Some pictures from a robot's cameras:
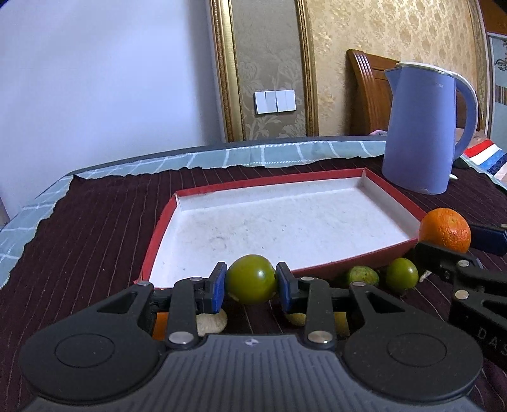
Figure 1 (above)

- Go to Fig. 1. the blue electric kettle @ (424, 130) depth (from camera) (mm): 305
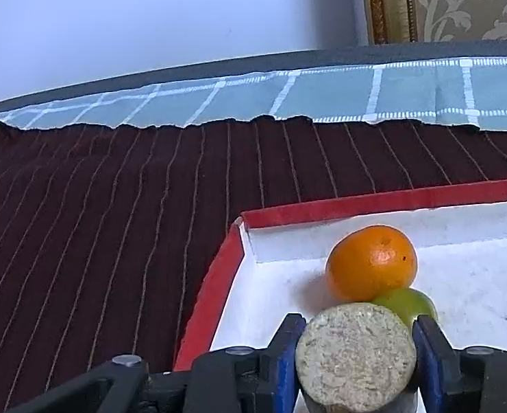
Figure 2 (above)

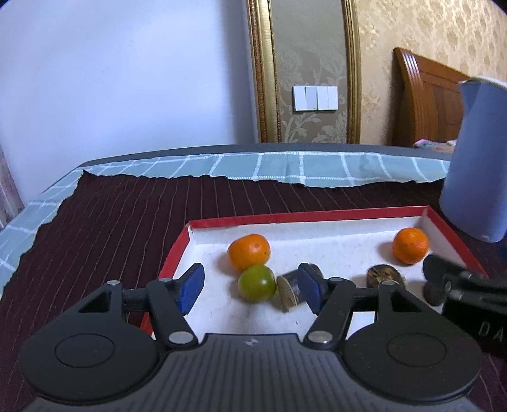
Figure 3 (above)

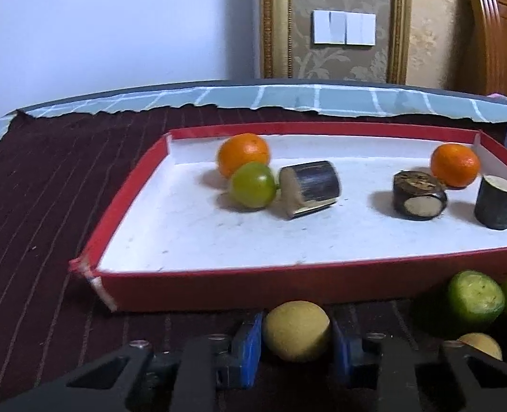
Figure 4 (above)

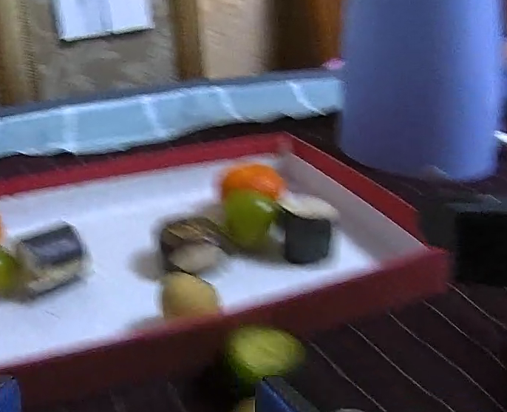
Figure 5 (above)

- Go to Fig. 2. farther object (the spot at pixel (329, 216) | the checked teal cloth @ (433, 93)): checked teal cloth @ (433, 93)
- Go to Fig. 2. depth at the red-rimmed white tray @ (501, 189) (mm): 249
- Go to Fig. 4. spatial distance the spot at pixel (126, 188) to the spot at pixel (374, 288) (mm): 169
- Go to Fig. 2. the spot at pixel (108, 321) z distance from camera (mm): 283
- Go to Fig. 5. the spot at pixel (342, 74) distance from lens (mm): 482
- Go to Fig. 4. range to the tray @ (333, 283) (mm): 161
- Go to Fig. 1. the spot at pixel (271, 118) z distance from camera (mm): 913
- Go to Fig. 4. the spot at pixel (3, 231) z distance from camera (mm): 261
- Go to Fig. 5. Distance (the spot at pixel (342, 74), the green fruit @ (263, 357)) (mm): 328
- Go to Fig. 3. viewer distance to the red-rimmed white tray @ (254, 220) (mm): 269
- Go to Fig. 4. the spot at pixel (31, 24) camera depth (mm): 760
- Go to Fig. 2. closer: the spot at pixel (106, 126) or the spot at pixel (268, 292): spot at pixel (268, 292)
